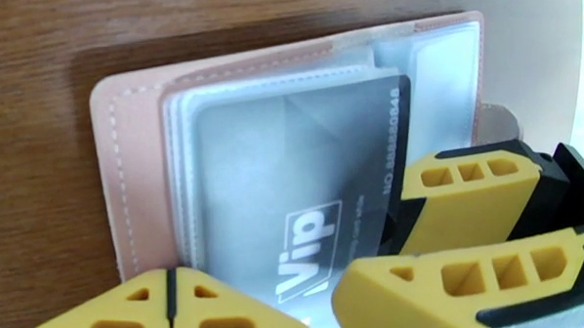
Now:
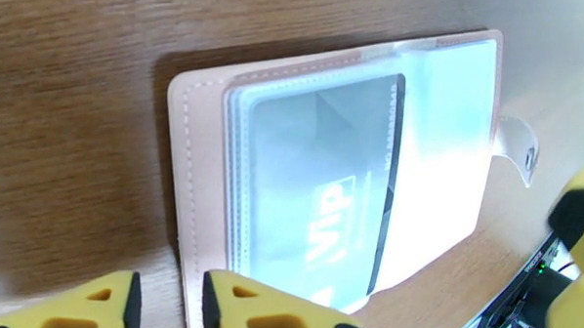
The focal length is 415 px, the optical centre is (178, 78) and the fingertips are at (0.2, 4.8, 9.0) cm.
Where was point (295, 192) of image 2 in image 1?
[260, 218]
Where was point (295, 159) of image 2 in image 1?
[259, 179]
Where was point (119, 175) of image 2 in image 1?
[41, 202]
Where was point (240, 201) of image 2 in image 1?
[188, 224]
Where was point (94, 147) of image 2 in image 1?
[9, 170]
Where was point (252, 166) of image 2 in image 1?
[202, 184]
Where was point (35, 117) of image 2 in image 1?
out of view
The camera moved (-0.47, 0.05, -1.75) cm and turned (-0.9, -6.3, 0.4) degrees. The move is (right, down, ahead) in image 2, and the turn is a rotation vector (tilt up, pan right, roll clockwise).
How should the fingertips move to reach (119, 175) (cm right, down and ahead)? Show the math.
Match in image 1: (41, 202)
Lens distortion: too large to triangulate
Depth by eye ≈ 9.7 cm
Right of the camera = (x - centre x) * depth / focal length = (119 - 178) * 9.7 / 415 = -1.4 cm
Down from the camera = (y - centre y) * depth / focal length = (175 - 78) * 9.7 / 415 = 2.3 cm
From the fingertips = (right, down, depth) - fingertips = (-1.4, 2.3, 9.7) - (0.2, 4.8, 9.0) = (-1.6, -2.5, 0.7) cm
Would the fingertips close on that exact spot? no
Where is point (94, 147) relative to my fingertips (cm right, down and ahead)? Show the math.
Match in image 1: (9, 170)
Lens distortion: too large to triangulate
Depth by eye ≈ 9.4 cm
Right of the camera = (x - centre x) * depth / focal length = (94 - 178) * 9.4 / 415 = -1.9 cm
Down from the camera = (y - centre y) * depth / focal length = (147 - 78) * 9.4 / 415 = 1.6 cm
From the fingertips = (right, down, depth) - fingertips = (-1.9, 1.6, 9.4) - (0.2, 4.8, 9.0) = (-2.1, -3.2, 0.4) cm
Would the fingertips close on that exact spot? no
